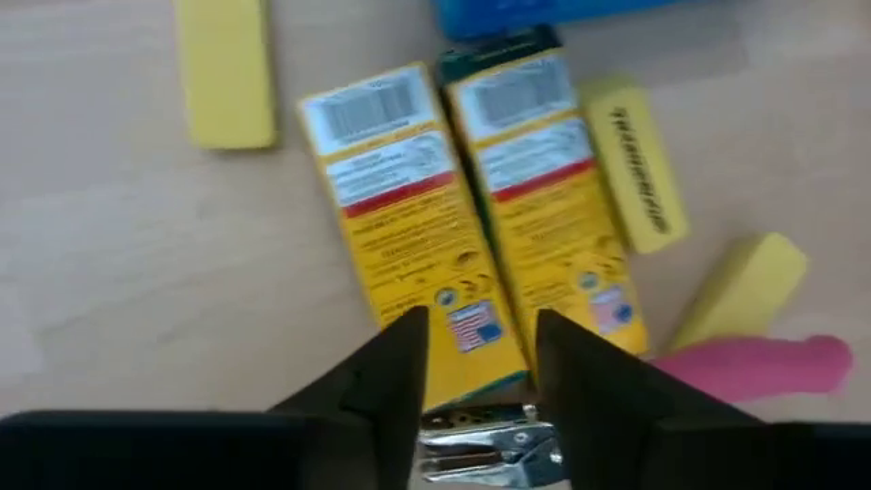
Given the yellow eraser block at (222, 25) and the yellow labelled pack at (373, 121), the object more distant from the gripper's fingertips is the yellow eraser block.
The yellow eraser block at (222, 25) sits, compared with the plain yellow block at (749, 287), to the left in the photo.
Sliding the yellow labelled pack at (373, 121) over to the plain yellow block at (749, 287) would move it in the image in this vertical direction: down.
